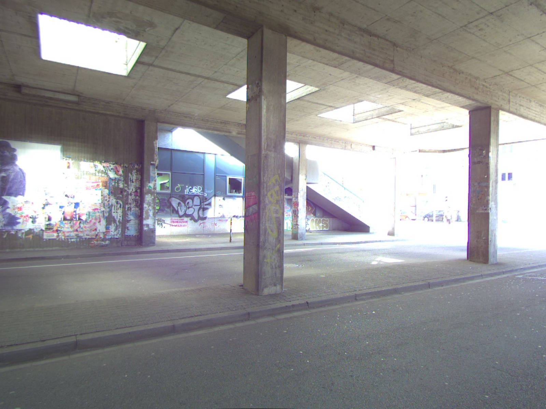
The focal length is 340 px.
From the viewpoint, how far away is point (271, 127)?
17.6ft

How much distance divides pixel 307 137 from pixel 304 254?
7.50 m

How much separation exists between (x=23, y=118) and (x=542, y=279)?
14.4 metres

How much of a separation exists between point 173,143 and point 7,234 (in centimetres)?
798

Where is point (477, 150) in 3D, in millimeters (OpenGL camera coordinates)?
(5517, 1396, -9328)

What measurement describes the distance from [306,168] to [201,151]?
5.45 meters

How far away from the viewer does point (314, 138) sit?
1656 cm

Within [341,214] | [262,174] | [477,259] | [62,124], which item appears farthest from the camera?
[341,214]

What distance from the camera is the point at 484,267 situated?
8.22 m

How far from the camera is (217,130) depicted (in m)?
14.0

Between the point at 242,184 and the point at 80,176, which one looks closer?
the point at 242,184

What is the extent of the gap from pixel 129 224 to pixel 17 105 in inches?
194

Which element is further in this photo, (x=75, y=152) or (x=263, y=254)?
(x=75, y=152)

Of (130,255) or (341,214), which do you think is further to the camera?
(341,214)

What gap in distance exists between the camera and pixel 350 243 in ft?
47.2

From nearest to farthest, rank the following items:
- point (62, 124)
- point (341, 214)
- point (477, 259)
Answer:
point (477, 259)
point (62, 124)
point (341, 214)

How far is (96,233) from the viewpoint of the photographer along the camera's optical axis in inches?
447

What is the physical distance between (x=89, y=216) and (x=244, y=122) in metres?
8.35

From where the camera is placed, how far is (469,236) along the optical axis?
9.48 metres

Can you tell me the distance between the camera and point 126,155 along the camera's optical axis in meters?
11.9

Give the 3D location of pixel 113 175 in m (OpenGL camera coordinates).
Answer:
(-5.62, 1.01, -11.65)

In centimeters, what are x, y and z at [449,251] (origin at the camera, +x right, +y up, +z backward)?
(612, -156, -1190)

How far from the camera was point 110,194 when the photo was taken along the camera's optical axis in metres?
11.6
